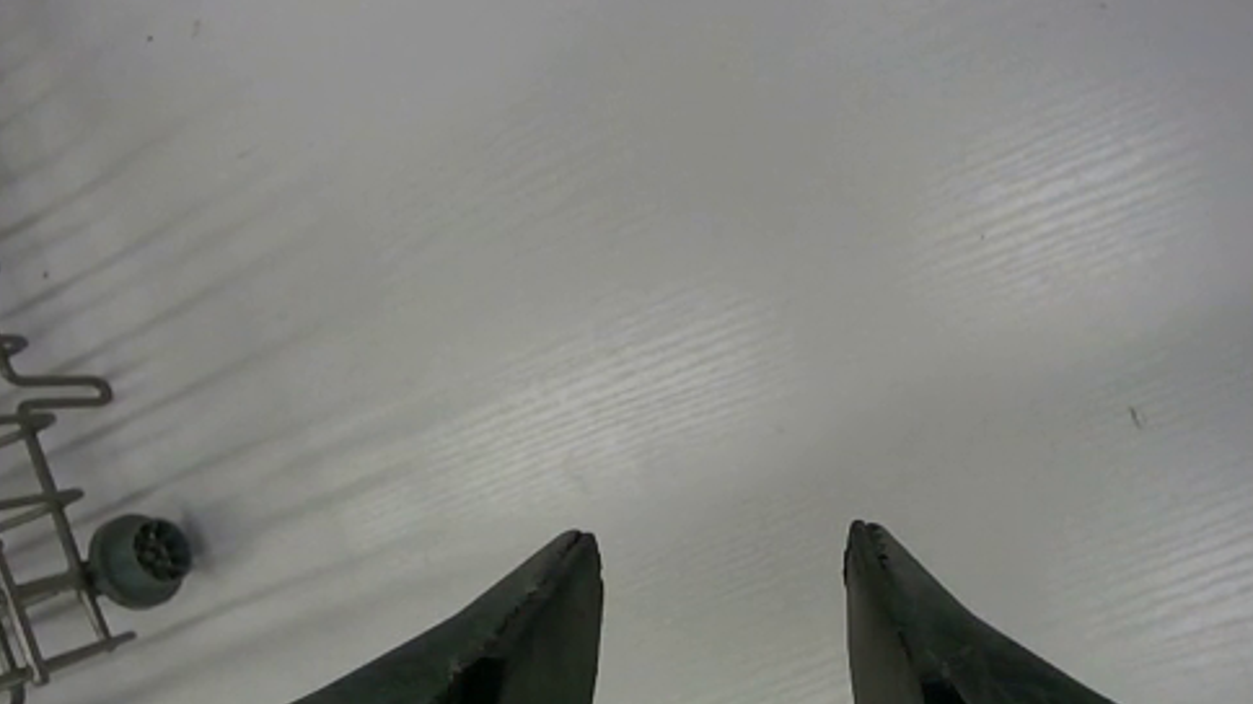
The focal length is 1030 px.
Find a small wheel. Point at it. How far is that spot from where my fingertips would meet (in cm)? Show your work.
Where the fingertips would meet: at (722, 548), depth ≈ 14.9 cm
Small wheel: at (141, 557), depth ≈ 37.0 cm
Forward = object depth − fingertip depth = 37.0 − 14.9 = 22.1 cm
Right of the fingertips ≈ -22.0 cm
Down from the fingertips ≈ 3.3 cm
Distance = √(forward² + right² + down²) = √(22.1² + (-22.0)² + 3.3²) = 31.4 cm
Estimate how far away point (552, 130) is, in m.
0.357
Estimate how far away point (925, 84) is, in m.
0.331
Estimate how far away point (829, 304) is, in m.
0.343
